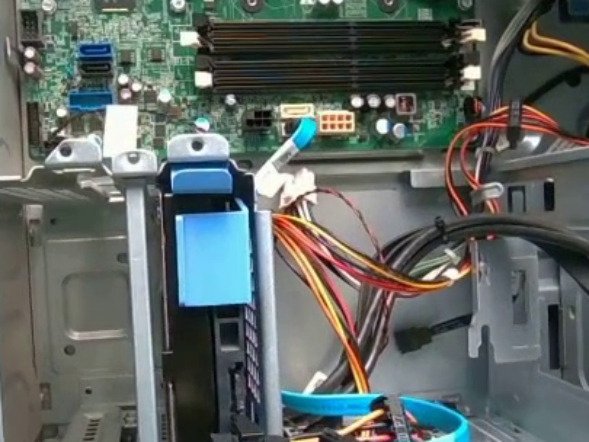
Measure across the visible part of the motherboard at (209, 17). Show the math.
Physical size ≈ 23.8 cm
Edge pixels: (20, 19), (472, 15)
Size in pixels = √((472 - 20)² + (19 - 15)²) = 452 px
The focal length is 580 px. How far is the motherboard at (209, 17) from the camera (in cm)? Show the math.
Distance from the camera = focal length × physical size / size in pixels = 580 × 23.8 / 452 = 30.5 cm
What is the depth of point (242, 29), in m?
0.294
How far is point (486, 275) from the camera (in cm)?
27.5
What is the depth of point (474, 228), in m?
0.266
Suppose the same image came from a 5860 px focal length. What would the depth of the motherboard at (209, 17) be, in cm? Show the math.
Distance from the camera = focal length × physical size / size in pixels = 5860 × 23.8 / 452 = 308.6 cm
